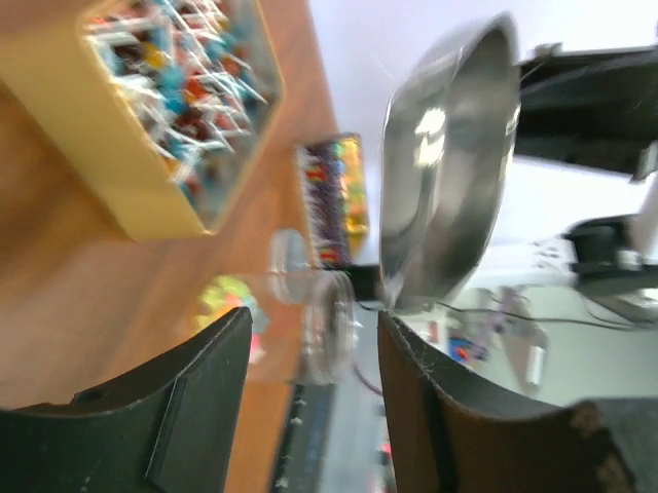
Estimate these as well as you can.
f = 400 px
Input: Is it the case that the surface at (207, 188) is closer to the camera than the surface at (305, 224)?
Output: yes
Input: Report the point-to-point distance between the surface at (178, 111) and the surface at (122, 100).
Output: about 92 mm
Input: Along the viewing direction, how far away is the surface at (178, 111)?
Output: about 256 mm
Input: Which has the larger distance to the camera, the surface at (358, 447) or the surface at (498, 165)?
Output: the surface at (358, 447)
Input: How far away does the surface at (122, 100) sit from the point where this was shot?
Output: about 168 mm
Input: Need depth of the surface at (584, 265) from the camera.
Output: about 514 mm
